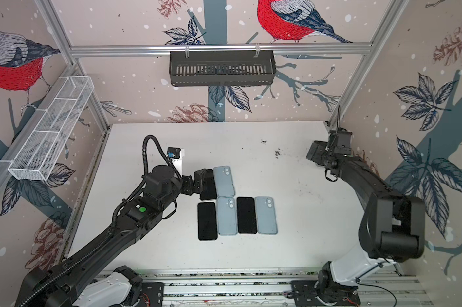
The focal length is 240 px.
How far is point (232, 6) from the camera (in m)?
0.879
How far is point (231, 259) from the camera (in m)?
0.827
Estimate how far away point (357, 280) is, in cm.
59.1
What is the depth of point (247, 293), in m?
0.756
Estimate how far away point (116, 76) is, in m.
1.081
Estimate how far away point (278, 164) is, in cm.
109.2
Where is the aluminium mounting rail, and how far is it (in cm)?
(220, 291), 76.4 cm
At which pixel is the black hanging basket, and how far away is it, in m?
(200, 68), 1.102 m
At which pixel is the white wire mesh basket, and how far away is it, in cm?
(34, 161), 71.2 cm
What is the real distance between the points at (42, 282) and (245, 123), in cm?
105.5
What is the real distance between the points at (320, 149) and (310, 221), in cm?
29.4
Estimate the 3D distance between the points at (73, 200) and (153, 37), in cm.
75.6
